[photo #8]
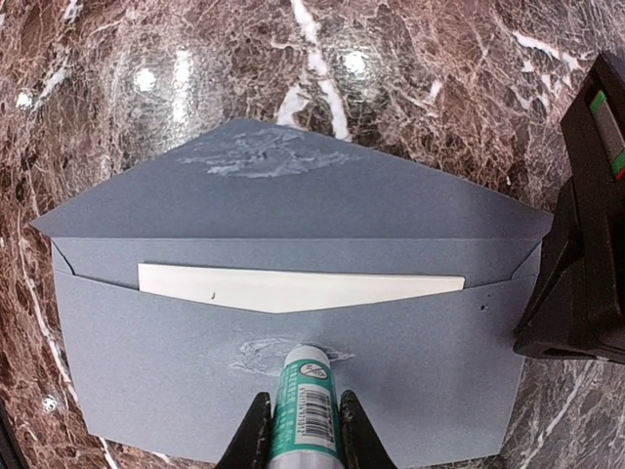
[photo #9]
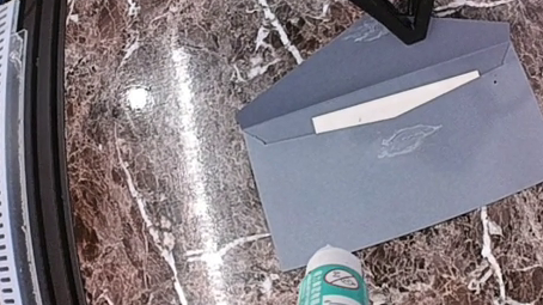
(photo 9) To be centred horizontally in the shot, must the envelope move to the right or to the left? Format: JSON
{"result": "left"}
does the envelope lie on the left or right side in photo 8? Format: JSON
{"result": "left"}
